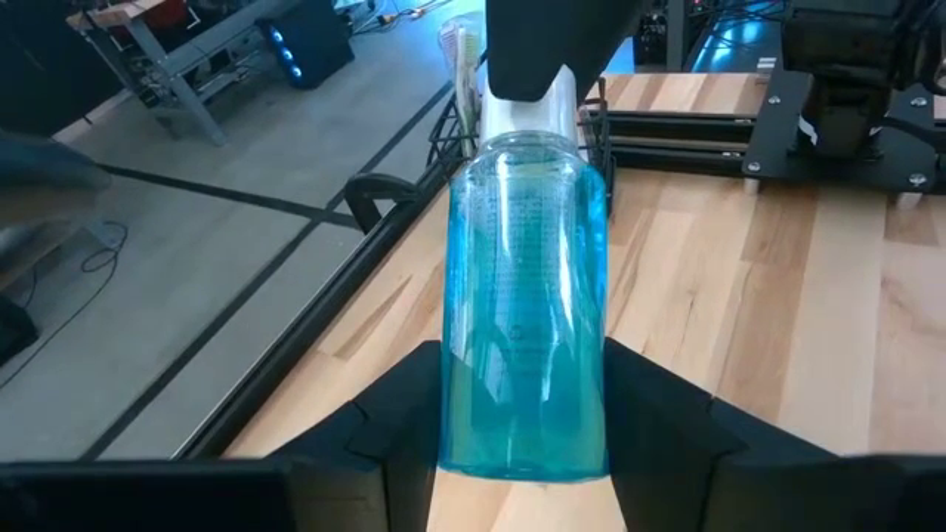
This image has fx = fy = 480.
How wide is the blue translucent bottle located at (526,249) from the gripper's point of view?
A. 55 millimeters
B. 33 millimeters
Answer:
B. 33 millimeters
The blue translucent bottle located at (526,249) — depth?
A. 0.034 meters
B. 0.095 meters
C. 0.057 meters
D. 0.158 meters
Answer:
B. 0.095 meters
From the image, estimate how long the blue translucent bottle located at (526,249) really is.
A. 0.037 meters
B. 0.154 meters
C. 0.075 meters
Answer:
C. 0.075 meters
